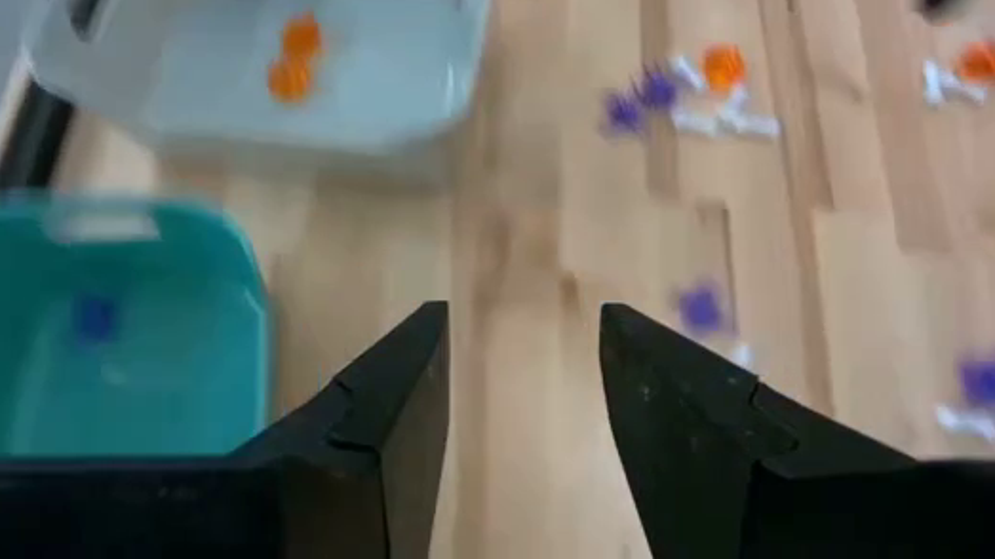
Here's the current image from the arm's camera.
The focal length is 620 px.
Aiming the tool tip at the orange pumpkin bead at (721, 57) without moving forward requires five inches right and one inch up.
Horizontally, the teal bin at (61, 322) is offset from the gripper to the left.
